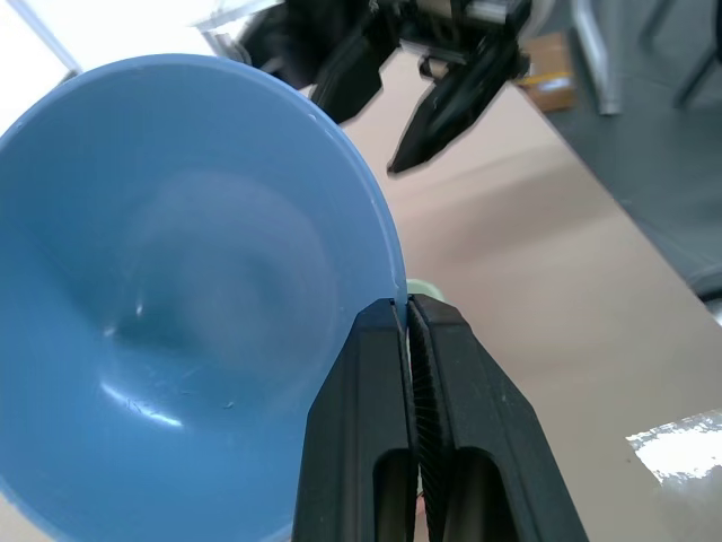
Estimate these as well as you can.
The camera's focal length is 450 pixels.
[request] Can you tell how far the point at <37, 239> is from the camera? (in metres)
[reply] about 0.132 metres
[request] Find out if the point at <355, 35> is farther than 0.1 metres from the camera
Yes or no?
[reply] yes
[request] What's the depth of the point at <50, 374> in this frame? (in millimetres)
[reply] about 136 millimetres
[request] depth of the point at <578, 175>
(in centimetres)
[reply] about 35.2 centimetres
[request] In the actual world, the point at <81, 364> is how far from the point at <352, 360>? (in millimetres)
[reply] about 117 millimetres
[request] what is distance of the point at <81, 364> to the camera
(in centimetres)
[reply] about 14.4 centimetres
